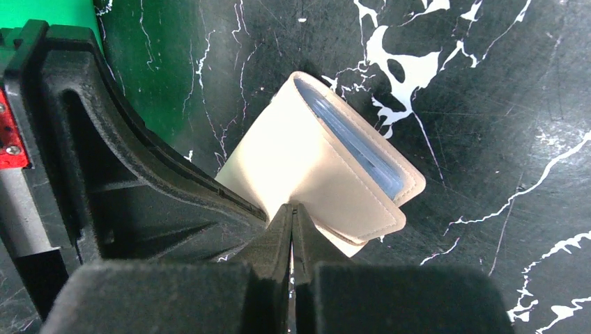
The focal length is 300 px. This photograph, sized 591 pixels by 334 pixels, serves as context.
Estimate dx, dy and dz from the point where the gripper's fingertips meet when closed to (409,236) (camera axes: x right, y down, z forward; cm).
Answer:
(5.8, 1.4, 0.1)

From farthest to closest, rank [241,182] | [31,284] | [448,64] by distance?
1. [241,182]
2. [448,64]
3. [31,284]

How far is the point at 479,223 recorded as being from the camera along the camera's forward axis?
5.05 inches

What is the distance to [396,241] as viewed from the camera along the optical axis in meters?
0.15

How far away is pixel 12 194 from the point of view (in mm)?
71

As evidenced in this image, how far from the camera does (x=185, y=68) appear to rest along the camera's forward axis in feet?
0.55

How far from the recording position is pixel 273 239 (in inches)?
3.80

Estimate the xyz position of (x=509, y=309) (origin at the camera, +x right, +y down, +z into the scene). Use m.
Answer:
(0.102, 0.067, 0.142)

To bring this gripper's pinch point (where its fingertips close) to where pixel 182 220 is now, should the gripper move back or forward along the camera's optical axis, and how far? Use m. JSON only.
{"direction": "back", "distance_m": 0.022}

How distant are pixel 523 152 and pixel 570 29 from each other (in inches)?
1.57

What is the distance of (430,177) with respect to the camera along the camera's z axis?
129 mm

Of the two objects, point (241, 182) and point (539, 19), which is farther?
point (241, 182)

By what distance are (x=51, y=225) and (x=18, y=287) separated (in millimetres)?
20

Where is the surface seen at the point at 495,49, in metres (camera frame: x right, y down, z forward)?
(0.064, -0.039, 0.096)

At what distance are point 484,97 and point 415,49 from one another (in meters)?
0.03

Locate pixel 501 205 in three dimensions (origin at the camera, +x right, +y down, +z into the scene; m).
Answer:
(0.082, 0.014, 0.120)

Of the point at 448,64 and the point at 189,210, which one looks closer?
the point at 448,64

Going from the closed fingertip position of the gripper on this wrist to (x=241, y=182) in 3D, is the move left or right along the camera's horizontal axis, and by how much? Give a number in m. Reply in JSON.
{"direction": "left", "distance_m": 0.028}

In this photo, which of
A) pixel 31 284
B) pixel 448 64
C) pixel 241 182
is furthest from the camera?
pixel 241 182

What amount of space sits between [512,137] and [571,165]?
0.067 ft

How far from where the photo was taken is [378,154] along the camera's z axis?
128 millimetres

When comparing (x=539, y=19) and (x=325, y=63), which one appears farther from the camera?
(x=325, y=63)

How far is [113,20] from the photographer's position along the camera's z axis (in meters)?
0.18

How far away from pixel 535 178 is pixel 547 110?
26mm

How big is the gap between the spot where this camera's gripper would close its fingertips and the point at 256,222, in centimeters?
2.1

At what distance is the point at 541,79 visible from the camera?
9.5cm

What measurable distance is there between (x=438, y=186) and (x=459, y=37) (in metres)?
0.06
